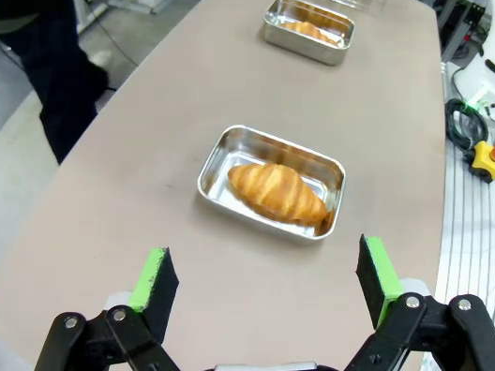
Width-wise, the tray located at (243, 145) comes in at twelve centimetres.
The physical length of the tray located at (243, 145) comes to roughly nineteen centimetres.
